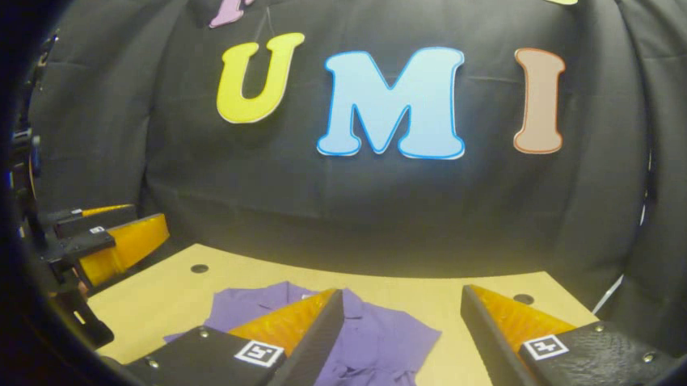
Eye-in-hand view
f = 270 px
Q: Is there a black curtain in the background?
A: Yes, behind the table.
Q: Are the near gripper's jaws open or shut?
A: The near gripper's jaws are open.
Q: Give the range difference of point <229, 43> relative to the shirt at <377, 369>. Use inches.
A: 13.8 inches
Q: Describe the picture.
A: A gripper with orange and black fingers reaches over a light wooden table with a purple garment on it, with another gripper at the left and colourful letters on a dark cloth backdrop.
